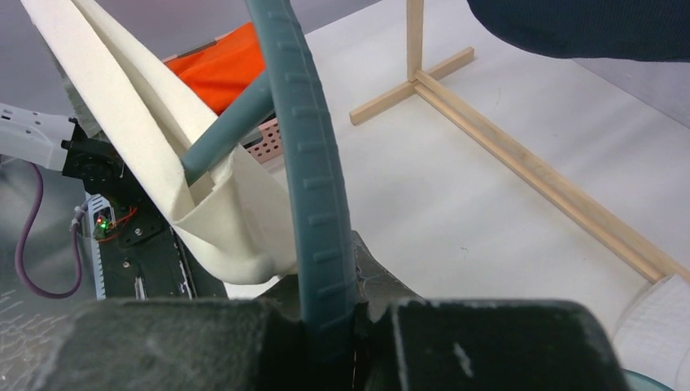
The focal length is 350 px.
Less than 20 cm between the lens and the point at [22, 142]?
no
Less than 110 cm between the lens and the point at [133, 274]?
yes
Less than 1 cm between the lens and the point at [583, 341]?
no
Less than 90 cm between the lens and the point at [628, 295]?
yes
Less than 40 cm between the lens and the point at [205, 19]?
no
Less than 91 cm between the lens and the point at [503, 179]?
yes
